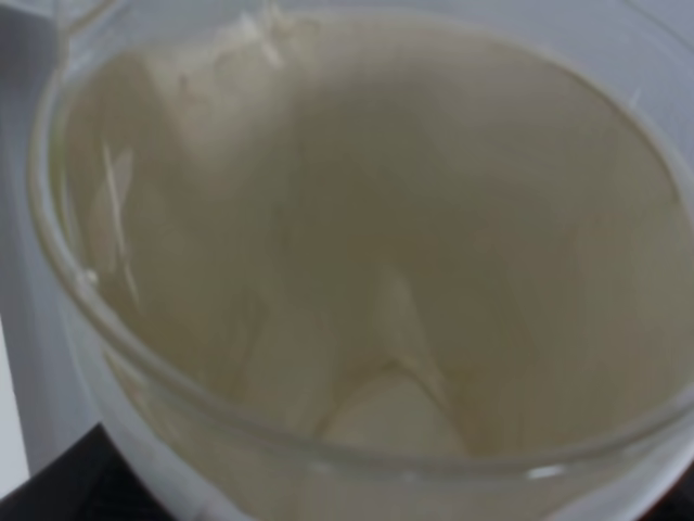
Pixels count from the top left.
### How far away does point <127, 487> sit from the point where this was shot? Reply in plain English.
I'd estimate 3.7 inches.

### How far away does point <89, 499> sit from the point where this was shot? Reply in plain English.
I'd estimate 3.3 inches.

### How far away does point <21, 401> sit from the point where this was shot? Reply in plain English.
I'd estimate 9.6 inches.

